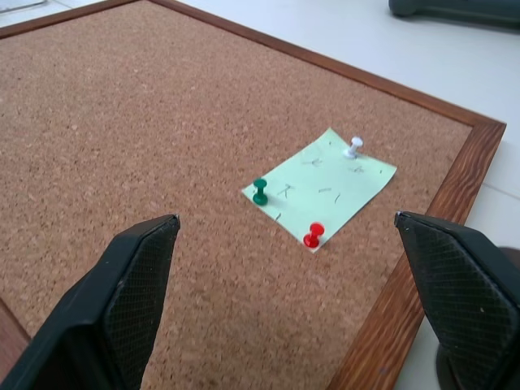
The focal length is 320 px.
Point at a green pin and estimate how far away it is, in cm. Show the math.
Position in the image: (260, 192)
Opposite edges: (259, 178), (260, 205)
Size in the image = √((260 - 259)² + (205 - 178)²) = 27 px
Actual size ≈ 1.4 cm
Distance from the camera = focal length · actual size / size in the image = 320 · 1.4 / 27 = 16.6 cm
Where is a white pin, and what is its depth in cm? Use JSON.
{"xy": [353, 147], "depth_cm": 18.6}
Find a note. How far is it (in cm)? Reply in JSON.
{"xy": [321, 189], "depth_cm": 17.1}
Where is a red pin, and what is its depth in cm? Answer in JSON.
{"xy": [313, 236], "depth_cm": 14.6}
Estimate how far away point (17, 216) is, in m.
0.15
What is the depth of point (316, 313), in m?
0.13
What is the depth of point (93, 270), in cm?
6.7
